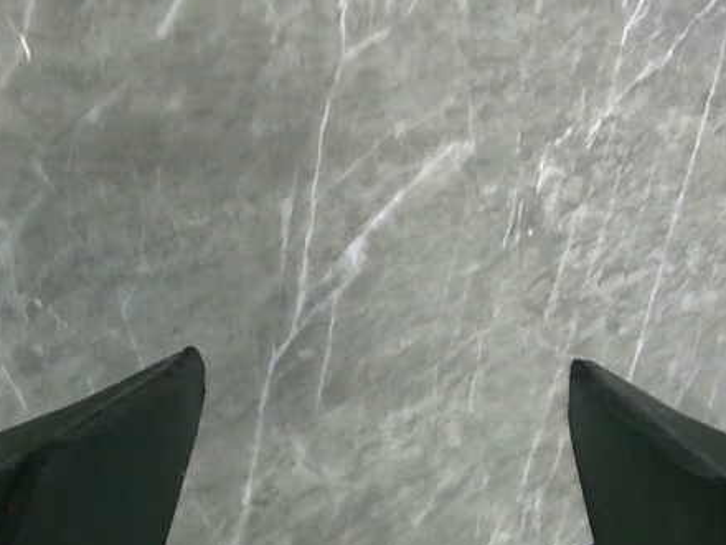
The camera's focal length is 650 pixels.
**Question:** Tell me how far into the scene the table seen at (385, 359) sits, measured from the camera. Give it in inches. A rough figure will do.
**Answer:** 14 inches

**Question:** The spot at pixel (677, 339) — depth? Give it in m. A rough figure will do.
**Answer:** 0.49 metres

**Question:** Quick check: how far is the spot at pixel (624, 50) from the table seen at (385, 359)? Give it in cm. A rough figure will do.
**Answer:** 25 centimetres

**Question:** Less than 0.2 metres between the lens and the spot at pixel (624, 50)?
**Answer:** No

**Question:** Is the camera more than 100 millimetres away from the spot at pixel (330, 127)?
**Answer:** Yes

